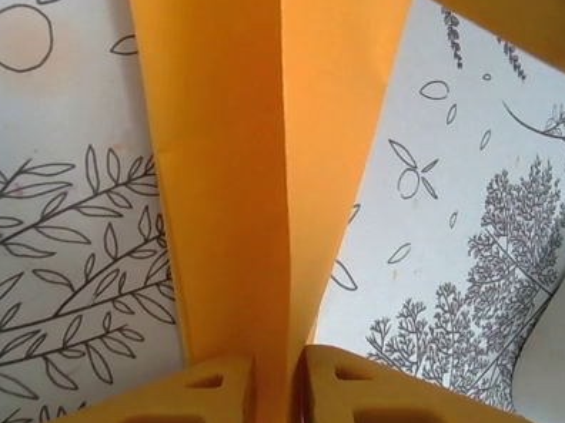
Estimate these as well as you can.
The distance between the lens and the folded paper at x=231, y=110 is 8.3 centimetres.
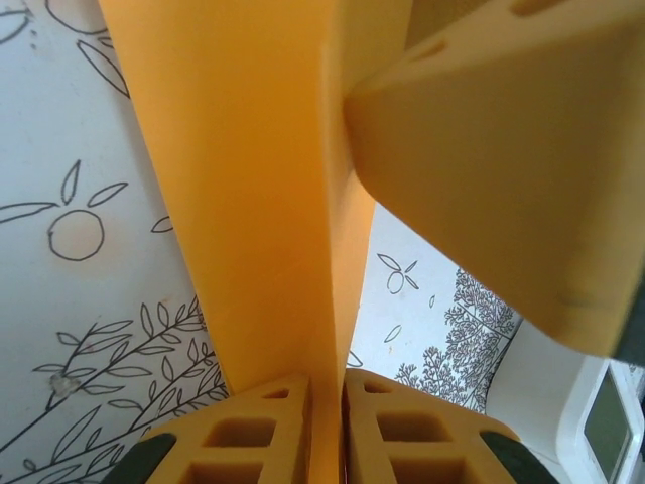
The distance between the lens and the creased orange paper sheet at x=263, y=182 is 6.7 centimetres.
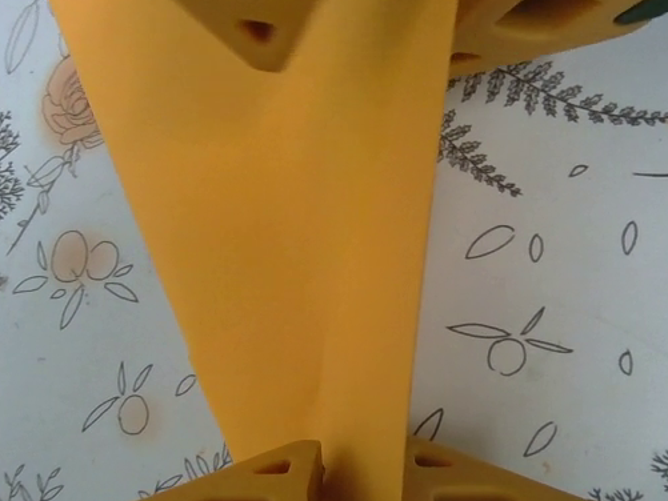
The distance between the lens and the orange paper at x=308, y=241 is 10.1 centimetres.
